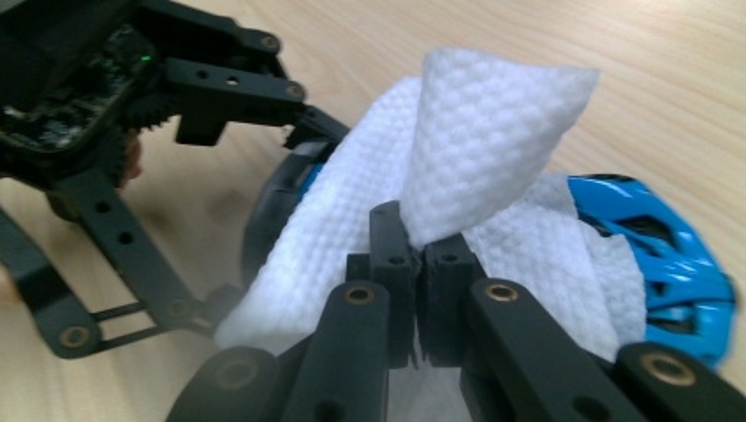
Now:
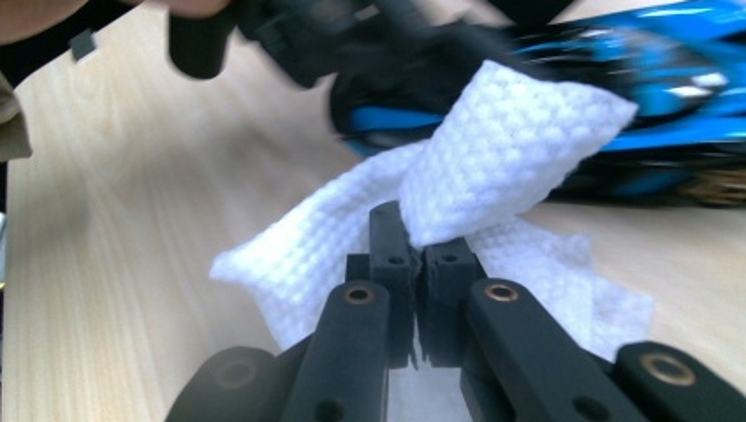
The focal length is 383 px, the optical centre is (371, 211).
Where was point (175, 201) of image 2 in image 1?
hidden
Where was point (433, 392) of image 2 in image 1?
moved
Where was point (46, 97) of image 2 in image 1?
out of view
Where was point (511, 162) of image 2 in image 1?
moved
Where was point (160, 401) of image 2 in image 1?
out of view
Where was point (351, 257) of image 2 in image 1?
on the gripper
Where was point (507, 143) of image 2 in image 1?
moved
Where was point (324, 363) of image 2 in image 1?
on the gripper
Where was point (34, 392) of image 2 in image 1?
out of view
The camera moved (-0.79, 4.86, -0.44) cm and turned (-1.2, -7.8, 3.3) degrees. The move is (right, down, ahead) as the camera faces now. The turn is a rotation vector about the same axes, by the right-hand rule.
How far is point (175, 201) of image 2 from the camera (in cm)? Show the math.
Same point in image 1: hidden, so can't triangulate
Depth ~ 18.1 cm
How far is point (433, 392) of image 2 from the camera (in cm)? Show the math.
Same point in image 1: it moved, so can't triangulate
Depth ~ 8.4 cm
